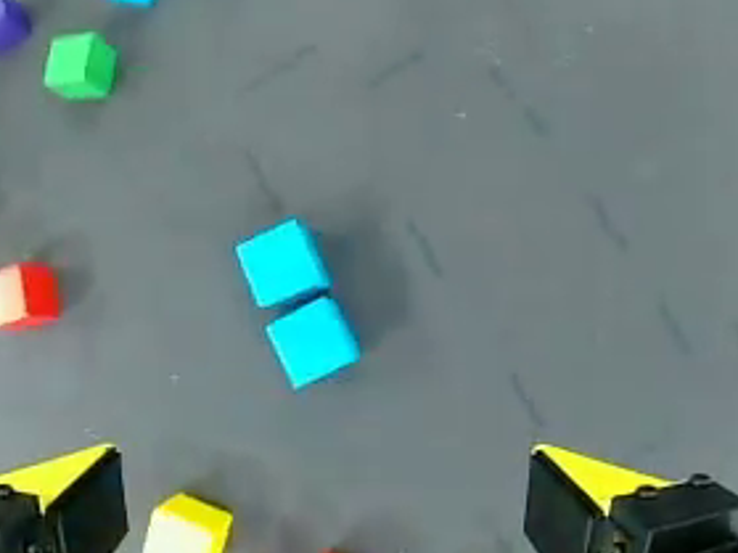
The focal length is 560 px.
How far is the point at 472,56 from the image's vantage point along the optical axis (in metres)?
0.27

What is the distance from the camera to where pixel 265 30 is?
0.29 meters

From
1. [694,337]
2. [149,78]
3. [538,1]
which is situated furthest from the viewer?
[149,78]

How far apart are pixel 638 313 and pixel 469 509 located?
0.408ft

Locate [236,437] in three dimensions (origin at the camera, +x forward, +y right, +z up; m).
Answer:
(0.265, -0.065, -0.081)

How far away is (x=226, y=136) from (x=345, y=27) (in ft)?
0.29

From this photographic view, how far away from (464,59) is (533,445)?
19.6cm

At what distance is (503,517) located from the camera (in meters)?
0.25

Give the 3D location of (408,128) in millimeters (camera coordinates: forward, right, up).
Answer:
(272, 20, 74)

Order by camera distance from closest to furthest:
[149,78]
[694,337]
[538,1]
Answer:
1. [694,337]
2. [538,1]
3. [149,78]

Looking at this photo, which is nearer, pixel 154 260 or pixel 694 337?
pixel 694 337

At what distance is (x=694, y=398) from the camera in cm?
24.2

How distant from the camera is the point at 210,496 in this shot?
0.26 m

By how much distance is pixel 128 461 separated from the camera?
0.885ft

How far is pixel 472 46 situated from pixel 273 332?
17.6 cm

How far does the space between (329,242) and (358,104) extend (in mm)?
72

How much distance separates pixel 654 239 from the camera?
252mm

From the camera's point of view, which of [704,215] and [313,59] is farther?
[313,59]

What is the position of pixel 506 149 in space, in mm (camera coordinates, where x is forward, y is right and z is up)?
(265, 68, 62)

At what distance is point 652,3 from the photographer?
263mm

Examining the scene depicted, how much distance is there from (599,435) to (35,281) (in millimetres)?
302

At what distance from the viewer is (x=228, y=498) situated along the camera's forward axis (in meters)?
0.26

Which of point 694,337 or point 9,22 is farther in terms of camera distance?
point 9,22
